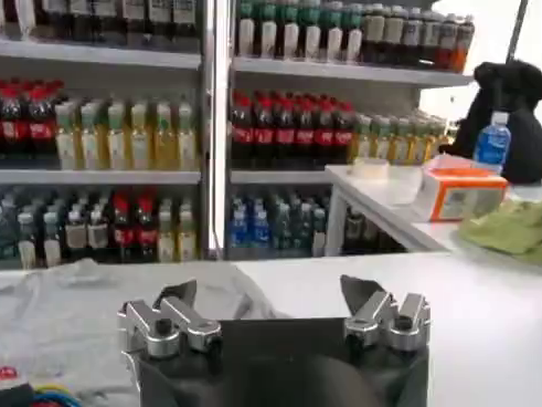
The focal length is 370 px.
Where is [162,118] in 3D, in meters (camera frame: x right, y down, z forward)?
(-0.341, -0.265, 1.146)

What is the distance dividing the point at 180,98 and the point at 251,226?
23.79 inches

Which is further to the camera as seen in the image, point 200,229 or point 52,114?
point 200,229

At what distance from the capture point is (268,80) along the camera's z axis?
4.768 ft

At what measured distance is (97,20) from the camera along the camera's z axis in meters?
1.063

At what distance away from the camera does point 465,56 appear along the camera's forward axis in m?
1.338

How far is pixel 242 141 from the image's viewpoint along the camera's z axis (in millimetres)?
1212

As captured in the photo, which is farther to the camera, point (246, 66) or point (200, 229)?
point (200, 229)

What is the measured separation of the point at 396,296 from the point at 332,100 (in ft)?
3.604

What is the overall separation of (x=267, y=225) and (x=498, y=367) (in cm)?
98.3

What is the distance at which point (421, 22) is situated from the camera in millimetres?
1261

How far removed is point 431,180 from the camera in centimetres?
72.3

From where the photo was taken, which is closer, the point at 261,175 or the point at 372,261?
the point at 372,261

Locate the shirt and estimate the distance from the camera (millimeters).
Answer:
(38, 332), 339 millimeters

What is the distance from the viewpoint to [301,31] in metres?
1.199

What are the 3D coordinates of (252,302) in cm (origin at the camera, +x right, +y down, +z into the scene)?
(-2.2, 11.2, 41.4)

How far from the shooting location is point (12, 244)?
1146mm

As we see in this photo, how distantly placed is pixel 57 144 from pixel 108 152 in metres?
0.146
